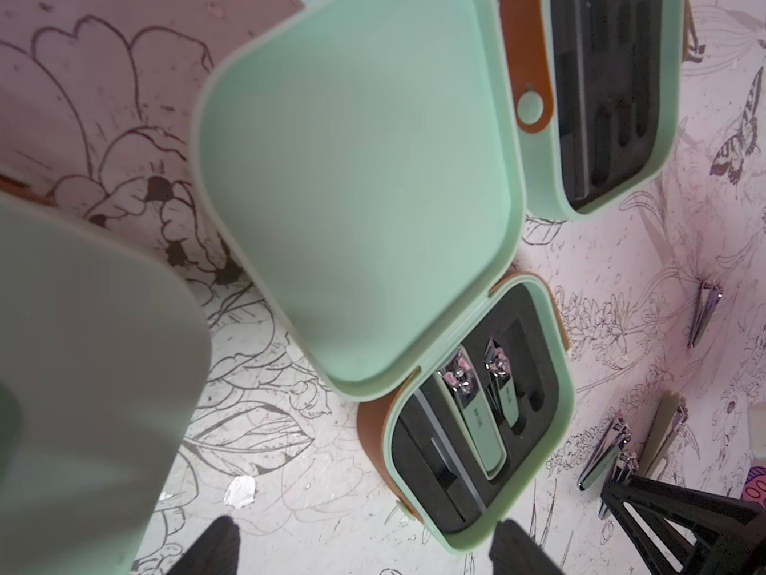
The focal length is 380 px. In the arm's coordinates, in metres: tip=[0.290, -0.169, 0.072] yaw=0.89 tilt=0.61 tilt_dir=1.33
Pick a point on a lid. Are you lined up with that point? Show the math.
Lid: at (358, 176)
Going straight down, the gripper lands at: (283, 436)
Offset right in the image ~ 0.017 m
Offset up in the image ~ 0.085 m
Image right, in the arm's axes = (cos(yaw), sin(yaw)) = (cos(0.89), sin(0.89)) = (0.629, 0.777)
Image up, in the arm's axes = (-sin(yaw), cos(yaw)) = (-0.777, 0.629)
Move = offset right * image right + offset up * image up = 0.017 * (0.629, 0.777) + 0.085 * (-0.777, 0.629) = (-0.055, 0.067) m
New position = tip + move = (0.290, -0.169) + (-0.055, 0.067) = (0.235, -0.102) m
Length of the move = sqrt((-0.055)**2 + 0.067**2) = 0.087 m
Lined up (within 0.02 m)? 0.087 >= 0.02, so no
